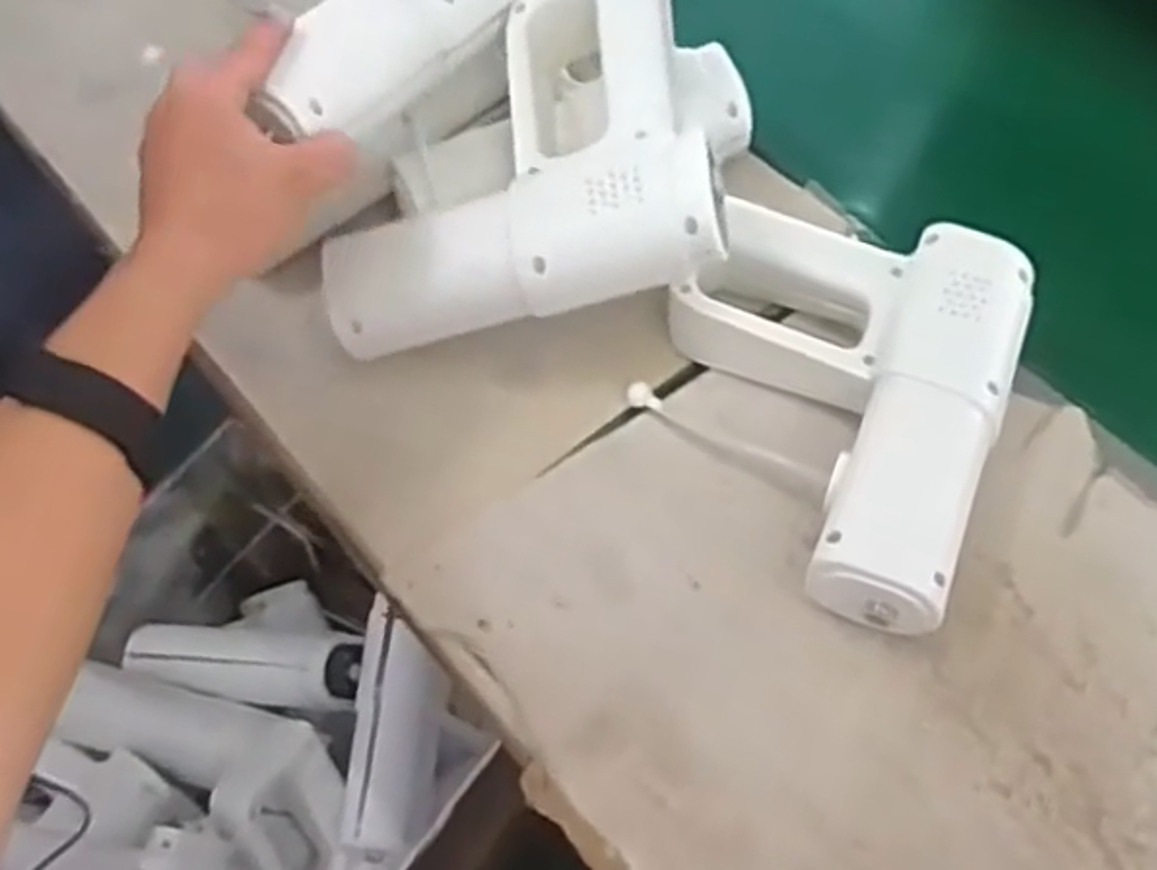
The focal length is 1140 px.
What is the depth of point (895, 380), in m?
0.545
